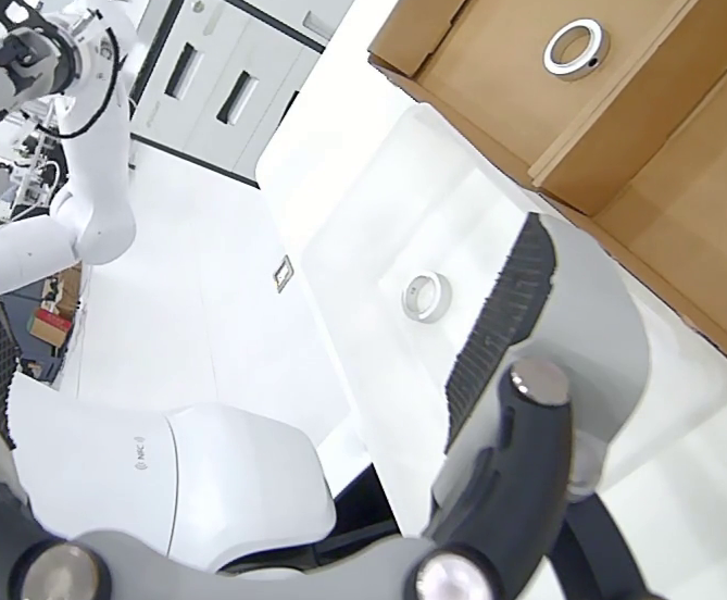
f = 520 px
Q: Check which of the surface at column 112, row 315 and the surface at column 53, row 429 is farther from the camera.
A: The surface at column 112, row 315 sits farther back.
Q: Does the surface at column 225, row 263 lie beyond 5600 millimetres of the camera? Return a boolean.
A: False
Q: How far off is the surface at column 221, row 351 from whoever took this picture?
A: The surface at column 221, row 351 sits about 2521 millimetres away.
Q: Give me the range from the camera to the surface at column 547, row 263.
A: Somewhere near 91 millimetres.
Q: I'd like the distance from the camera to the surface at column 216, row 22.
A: 928 millimetres, roughly.
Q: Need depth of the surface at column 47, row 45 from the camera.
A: The surface at column 47, row 45 sits about 380 millimetres away.
